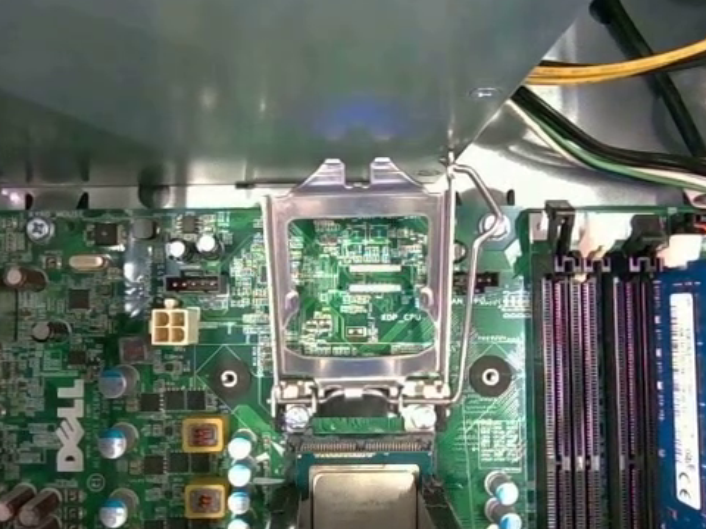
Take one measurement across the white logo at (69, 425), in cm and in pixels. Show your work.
Actual span ≈ 2.5 cm
Edges: (69, 387), (69, 472)
Apparent span = 472 - 387 = 85 px
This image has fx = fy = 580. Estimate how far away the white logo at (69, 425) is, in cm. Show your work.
Distance from the camera = focal length * actual span / apparent span = 580 * 2.5 / 85 = 17.1 cm
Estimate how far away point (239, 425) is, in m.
0.168
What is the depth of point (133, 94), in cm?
10.5
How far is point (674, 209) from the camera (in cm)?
17.0
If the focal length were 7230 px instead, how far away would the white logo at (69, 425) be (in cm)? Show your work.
Distance from the camera = focal length * actual span / apparent span = 7230 * 2.5 / 85 = 212.6 cm
